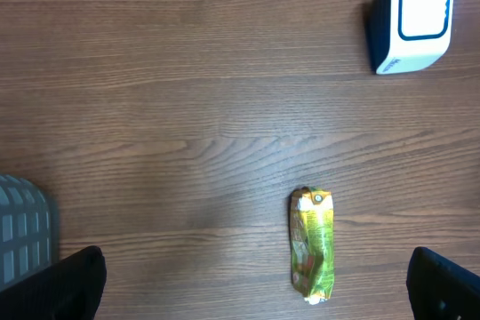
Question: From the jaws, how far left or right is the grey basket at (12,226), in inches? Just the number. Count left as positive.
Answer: 9.3

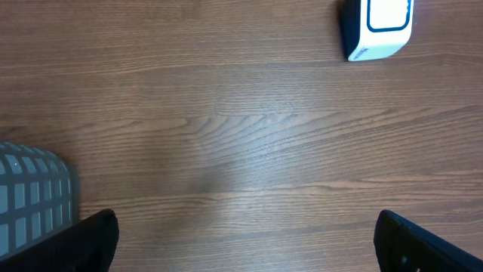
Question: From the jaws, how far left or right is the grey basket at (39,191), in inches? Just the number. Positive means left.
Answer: 9.2

